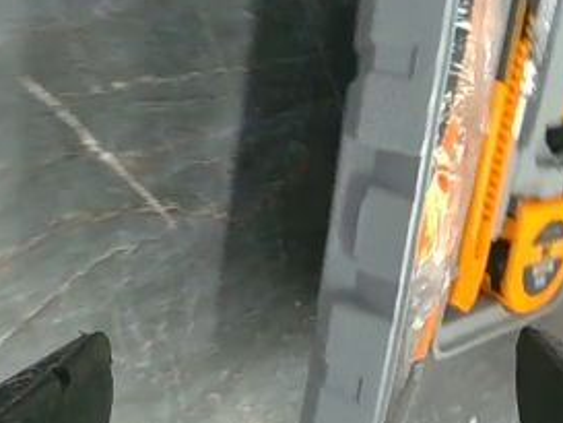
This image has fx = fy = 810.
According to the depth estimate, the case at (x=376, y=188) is 0.201 metres from the camera.
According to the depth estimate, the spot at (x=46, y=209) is 0.223 metres from the camera.
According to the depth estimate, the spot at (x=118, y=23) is 0.220 metres from the camera.
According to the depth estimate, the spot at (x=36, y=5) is 0.202 metres from the camera.
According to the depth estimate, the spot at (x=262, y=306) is 0.298 metres from the camera.
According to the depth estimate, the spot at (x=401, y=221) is 0.199 metres from the camera.
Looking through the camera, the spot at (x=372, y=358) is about 0.211 metres away.
